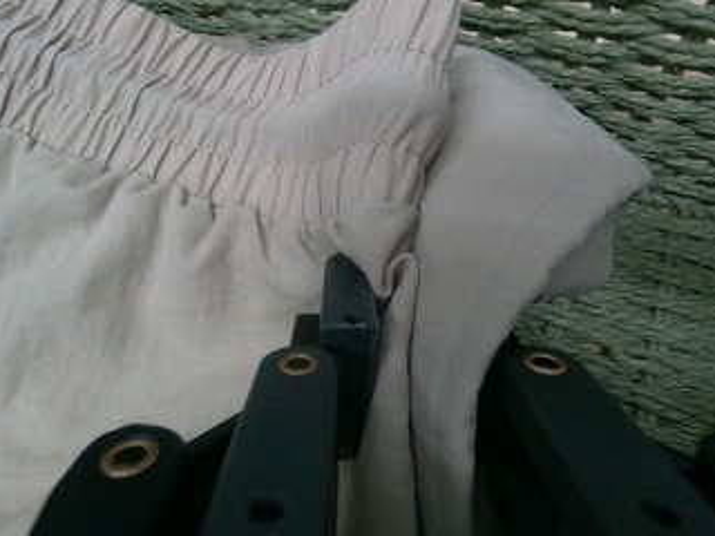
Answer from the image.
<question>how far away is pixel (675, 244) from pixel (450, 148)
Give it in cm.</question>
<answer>About 11.0 centimeters</answer>
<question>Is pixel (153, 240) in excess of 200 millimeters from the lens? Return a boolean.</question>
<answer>False</answer>
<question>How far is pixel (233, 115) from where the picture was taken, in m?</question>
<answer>About 0.127 meters</answer>
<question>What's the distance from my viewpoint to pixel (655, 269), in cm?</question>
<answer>About 15.6 centimeters</answer>
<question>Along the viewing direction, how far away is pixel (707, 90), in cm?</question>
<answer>About 12.7 centimeters</answer>
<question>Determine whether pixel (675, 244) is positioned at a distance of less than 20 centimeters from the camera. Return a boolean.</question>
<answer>True</answer>
